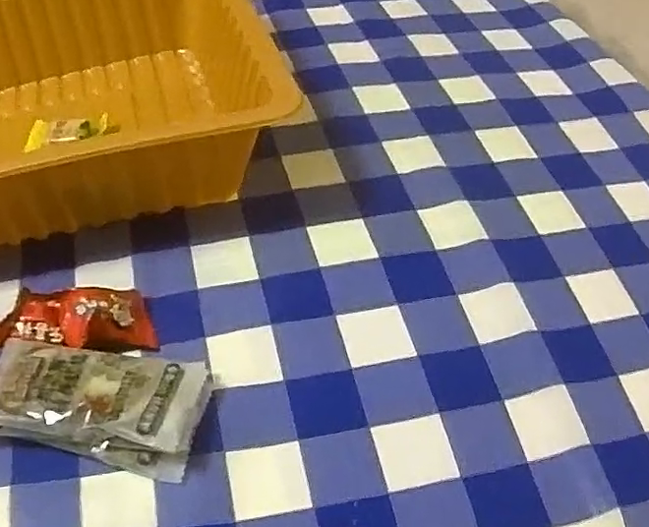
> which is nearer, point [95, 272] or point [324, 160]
Of point [95, 272] and point [324, 160], nearest the camera position is point [95, 272].
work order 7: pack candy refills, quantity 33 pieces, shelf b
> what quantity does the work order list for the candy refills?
33 pieces
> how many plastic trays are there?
just one
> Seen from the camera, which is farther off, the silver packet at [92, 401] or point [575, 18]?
For the silver packet at [92, 401] versus point [575, 18], the deeper object is point [575, 18].
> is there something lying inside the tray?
yes, there's a small wrapped item in it.
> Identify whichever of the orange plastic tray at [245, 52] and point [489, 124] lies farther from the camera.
Comparing the orange plastic tray at [245, 52] with point [489, 124], the object at greater depth is point [489, 124].
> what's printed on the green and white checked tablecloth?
the checked tablecloth is actually blue and white, and it just has the check pattern.
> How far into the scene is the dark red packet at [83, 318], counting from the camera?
Along the camera's viewing axis, the dark red packet at [83, 318] is 27.8 cm out.
